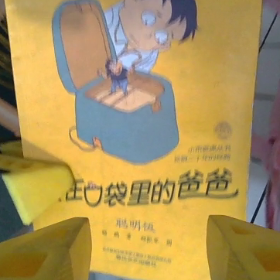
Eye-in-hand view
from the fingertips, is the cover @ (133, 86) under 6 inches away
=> yes
